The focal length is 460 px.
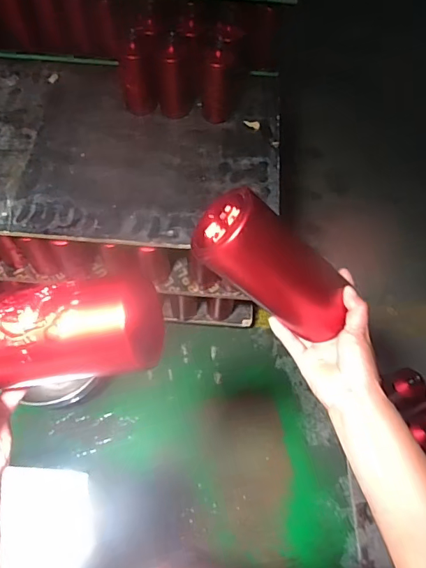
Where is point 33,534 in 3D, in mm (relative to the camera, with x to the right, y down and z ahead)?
(-249, 348, 633)

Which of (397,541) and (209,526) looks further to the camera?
(209,526)

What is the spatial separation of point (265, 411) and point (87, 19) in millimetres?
1234

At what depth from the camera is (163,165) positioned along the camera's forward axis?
1.136 metres

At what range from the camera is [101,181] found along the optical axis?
112.3 cm

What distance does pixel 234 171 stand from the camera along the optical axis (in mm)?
1151

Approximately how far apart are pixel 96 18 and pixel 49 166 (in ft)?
1.453

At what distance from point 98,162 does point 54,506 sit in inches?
31.61

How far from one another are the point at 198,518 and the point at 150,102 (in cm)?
114.1

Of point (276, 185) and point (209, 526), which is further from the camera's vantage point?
point (209, 526)

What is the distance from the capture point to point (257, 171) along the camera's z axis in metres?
1.141

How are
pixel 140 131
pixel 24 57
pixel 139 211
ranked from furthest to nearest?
pixel 24 57 → pixel 140 131 → pixel 139 211

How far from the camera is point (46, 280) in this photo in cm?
126.0

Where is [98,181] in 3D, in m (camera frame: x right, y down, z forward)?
(-0.282, -0.252, 1.123)

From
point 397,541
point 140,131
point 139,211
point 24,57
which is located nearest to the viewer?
point 397,541

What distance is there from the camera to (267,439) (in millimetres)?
1360

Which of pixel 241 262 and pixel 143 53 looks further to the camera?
pixel 143 53

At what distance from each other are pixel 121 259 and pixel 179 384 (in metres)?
0.652

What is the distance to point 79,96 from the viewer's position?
125.2cm

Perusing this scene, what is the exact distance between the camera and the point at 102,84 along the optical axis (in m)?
1.263

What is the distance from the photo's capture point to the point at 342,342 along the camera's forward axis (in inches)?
18.21

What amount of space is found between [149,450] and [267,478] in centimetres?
36.0

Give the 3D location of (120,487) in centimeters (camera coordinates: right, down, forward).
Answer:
(-27.0, 59.5, 133.0)
